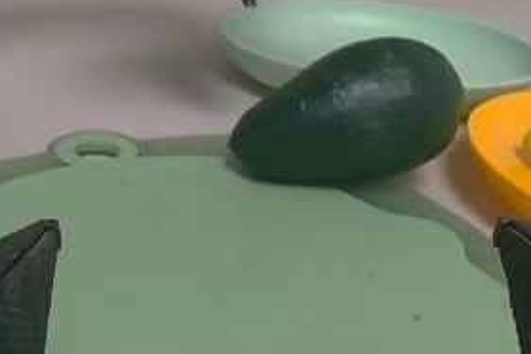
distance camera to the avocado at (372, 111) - 27.6 centimetres
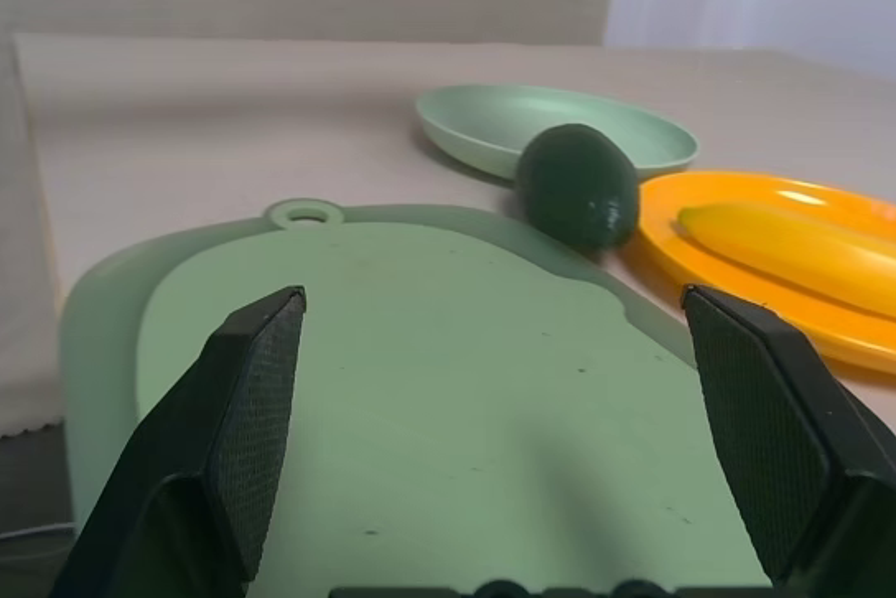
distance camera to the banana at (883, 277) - 26.8 centimetres
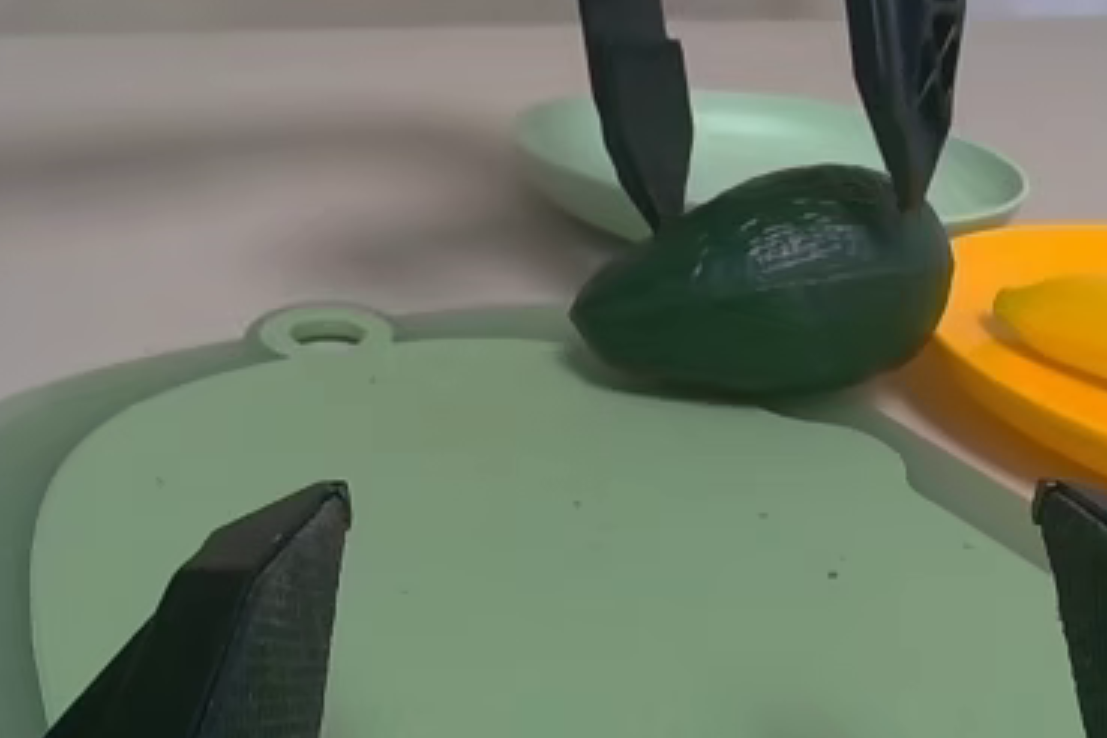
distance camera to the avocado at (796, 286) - 27.0 centimetres
